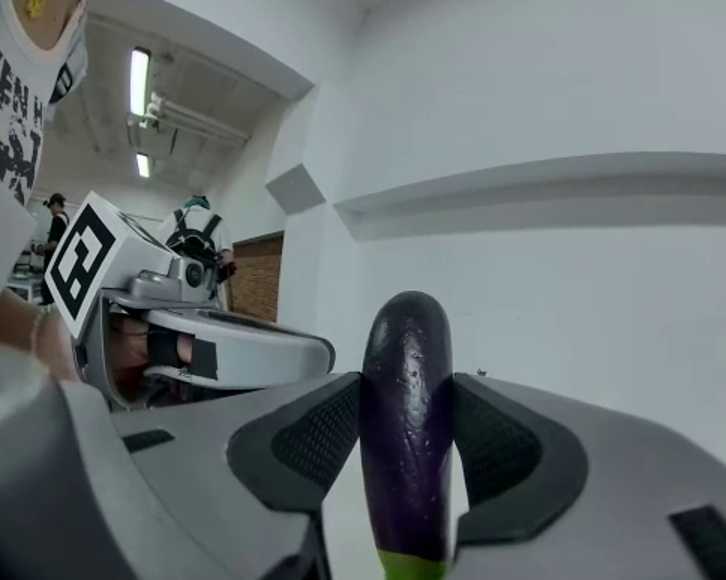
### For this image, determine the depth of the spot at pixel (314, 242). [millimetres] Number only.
1087

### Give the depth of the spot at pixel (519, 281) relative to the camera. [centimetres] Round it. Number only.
61

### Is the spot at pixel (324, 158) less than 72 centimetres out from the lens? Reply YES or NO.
NO

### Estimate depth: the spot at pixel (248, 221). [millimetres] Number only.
2072

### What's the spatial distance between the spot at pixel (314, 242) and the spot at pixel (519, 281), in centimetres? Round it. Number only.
90

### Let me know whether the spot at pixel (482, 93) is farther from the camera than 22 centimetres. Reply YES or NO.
YES

